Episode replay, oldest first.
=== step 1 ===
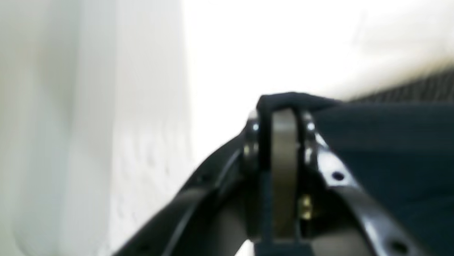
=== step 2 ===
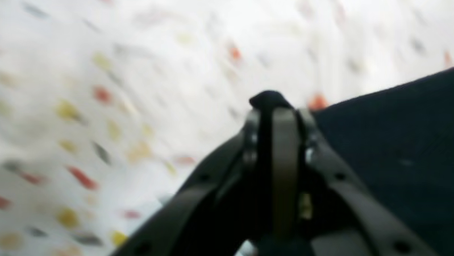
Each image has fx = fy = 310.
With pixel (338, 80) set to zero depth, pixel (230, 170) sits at -9.9 cm.
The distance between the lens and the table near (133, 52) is 21.9 cm.
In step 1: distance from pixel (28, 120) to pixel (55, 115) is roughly 2.8 cm
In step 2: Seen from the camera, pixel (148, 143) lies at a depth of 21.3 cm.
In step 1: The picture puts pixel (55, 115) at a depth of 40.9 cm.
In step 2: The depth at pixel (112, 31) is 22.3 cm.
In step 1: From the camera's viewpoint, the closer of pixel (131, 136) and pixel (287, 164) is pixel (287, 164).
